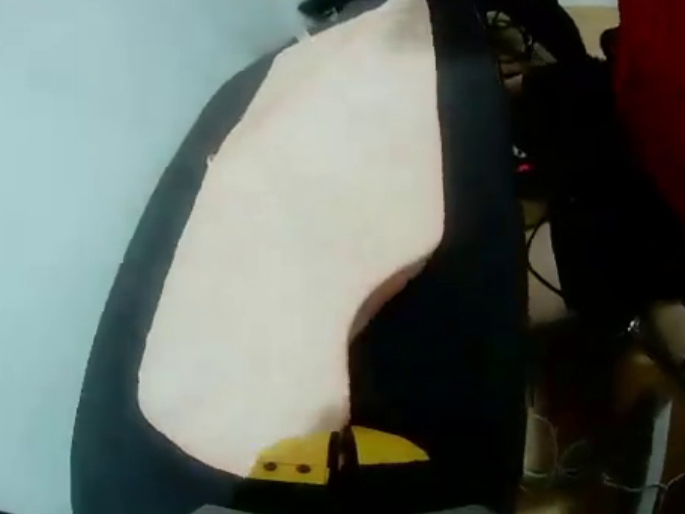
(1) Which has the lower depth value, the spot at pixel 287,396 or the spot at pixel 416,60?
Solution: The spot at pixel 287,396
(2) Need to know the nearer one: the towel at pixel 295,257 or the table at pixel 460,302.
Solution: The table
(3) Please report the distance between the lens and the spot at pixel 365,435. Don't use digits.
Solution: One hundred millimetres
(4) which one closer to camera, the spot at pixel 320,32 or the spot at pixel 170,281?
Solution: The spot at pixel 170,281
